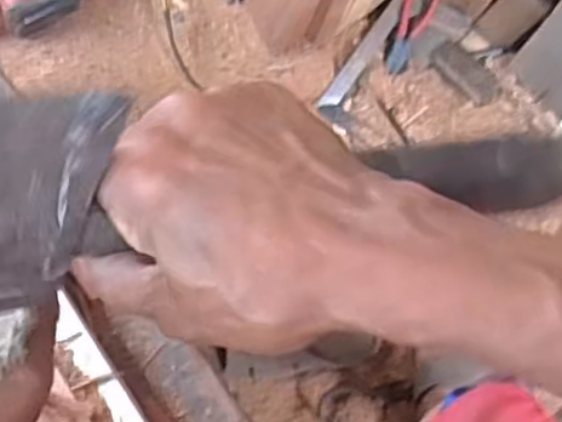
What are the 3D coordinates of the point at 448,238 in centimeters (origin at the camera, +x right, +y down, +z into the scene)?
(5.5, 0.9, 28.4)

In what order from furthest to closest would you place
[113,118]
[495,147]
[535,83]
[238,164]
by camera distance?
[535,83] > [495,147] > [238,164] > [113,118]

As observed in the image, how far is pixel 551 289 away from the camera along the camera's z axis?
0.279 m

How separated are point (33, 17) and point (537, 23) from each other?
0.770 meters

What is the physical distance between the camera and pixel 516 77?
132.0 centimetres

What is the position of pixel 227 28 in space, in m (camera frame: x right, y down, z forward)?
(-0.086, -0.289, 1.306)

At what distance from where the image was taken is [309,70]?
129.7 centimetres

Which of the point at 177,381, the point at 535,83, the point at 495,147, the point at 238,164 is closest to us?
the point at 238,164

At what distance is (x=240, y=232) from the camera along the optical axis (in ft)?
0.895

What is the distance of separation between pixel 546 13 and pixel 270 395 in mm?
693

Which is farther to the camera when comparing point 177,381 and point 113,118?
point 177,381

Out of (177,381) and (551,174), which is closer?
(551,174)

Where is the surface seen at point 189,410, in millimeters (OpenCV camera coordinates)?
(-69, 149, 624)

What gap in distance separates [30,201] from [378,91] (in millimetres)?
1072

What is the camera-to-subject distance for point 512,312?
27.6cm

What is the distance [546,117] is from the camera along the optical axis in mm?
1305

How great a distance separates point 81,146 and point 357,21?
1.109 metres

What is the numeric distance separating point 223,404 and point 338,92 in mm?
732

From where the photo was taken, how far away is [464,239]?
286 mm

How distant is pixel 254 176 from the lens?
27.8cm

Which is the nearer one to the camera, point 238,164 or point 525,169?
point 238,164

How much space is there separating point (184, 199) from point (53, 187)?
0.138ft

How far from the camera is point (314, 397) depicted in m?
1.200
